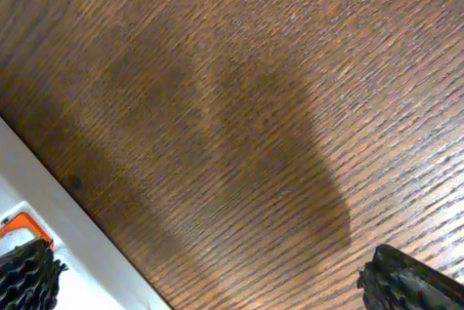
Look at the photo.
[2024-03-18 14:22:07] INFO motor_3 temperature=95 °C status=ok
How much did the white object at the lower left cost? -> Can't tell from a photo.
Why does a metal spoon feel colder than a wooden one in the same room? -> Metal conducts heat away from your hand faster than wood does.
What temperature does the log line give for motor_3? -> The log line gives 95 °C for motor_3.
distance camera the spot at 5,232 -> 10.7cm
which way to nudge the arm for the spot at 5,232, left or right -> Left
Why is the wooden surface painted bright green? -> The wooden surface isn't green; it's brown.
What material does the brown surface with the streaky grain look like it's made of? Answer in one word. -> Wood
